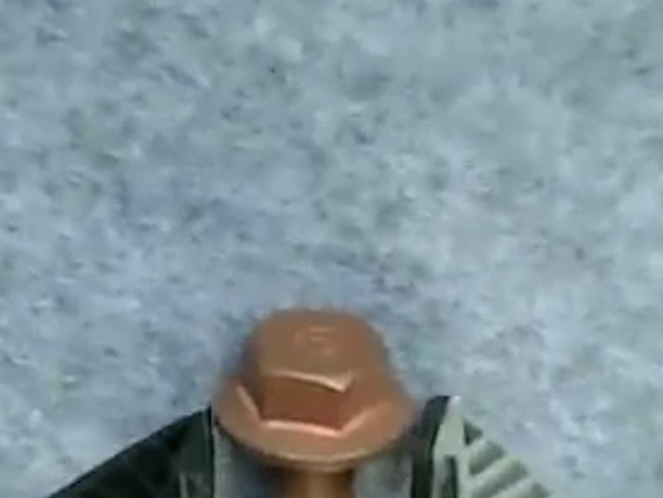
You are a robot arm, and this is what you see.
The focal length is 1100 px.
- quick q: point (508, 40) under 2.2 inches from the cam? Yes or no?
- No.
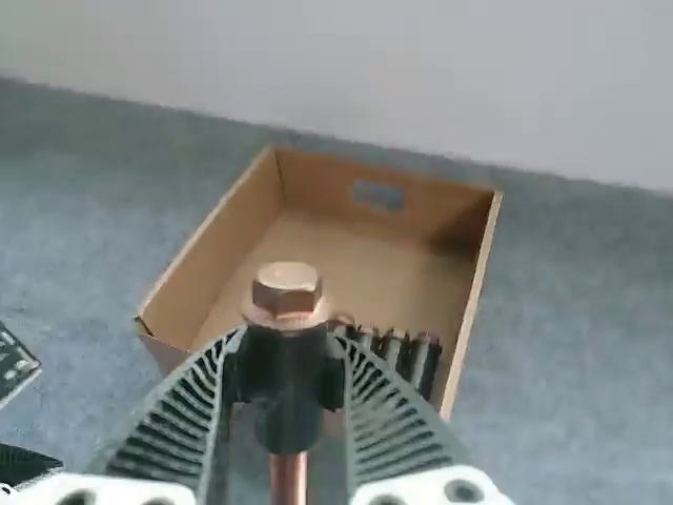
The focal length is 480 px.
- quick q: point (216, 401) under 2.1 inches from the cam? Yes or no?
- No.
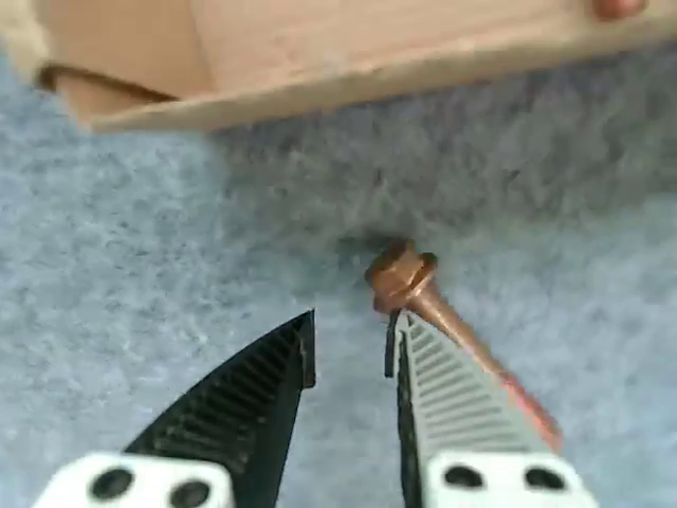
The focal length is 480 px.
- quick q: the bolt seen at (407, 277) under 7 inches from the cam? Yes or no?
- Yes.
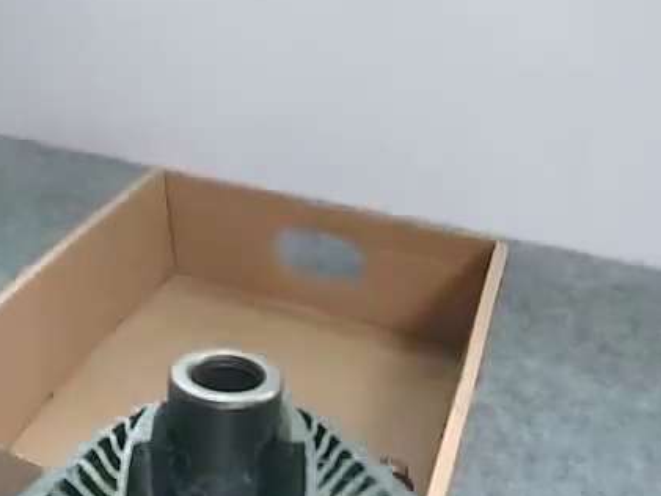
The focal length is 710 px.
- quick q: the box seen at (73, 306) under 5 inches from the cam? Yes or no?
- No.
